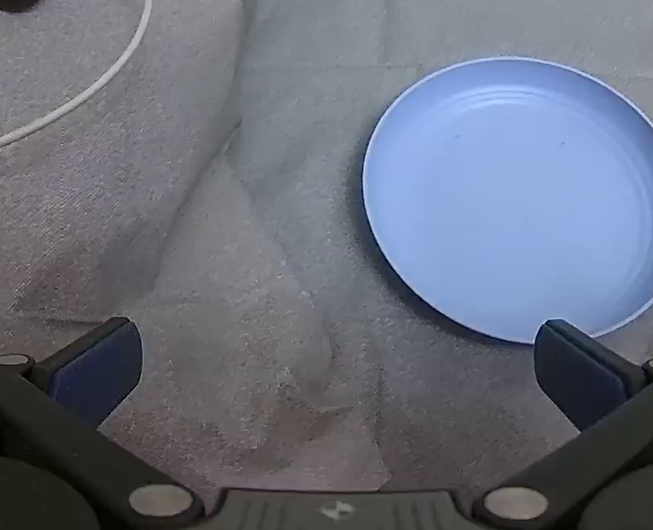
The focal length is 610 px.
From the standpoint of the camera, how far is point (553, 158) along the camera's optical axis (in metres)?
0.37

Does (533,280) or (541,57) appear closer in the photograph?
(533,280)

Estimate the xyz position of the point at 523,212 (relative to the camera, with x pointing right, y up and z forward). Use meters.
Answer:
(0.120, 0.030, 0.354)

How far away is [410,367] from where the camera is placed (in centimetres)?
32.3

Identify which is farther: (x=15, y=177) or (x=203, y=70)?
(x=203, y=70)

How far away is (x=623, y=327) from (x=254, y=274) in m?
0.21

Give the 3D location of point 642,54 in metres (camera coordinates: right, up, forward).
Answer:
(0.247, 0.157, 0.404)

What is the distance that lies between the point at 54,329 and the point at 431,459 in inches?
7.69

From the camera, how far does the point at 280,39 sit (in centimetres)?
43.5

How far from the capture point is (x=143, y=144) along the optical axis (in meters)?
0.27

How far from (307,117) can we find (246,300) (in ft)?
0.49

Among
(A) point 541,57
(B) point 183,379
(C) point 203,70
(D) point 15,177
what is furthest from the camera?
(A) point 541,57

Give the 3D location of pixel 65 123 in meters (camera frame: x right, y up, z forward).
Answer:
(-0.116, 0.059, 0.244)

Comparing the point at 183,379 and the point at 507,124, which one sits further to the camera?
the point at 507,124

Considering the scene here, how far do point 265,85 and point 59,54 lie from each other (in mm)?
186

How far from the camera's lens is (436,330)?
1.081ft

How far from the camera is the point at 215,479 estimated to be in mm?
245

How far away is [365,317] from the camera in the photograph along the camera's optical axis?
335mm

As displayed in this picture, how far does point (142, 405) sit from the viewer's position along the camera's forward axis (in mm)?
234

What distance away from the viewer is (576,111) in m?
0.38

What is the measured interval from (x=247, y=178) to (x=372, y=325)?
0.414 ft

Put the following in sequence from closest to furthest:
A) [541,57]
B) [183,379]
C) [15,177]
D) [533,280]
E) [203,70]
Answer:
[15,177], [183,379], [203,70], [533,280], [541,57]

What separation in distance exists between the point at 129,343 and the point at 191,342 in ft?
0.45
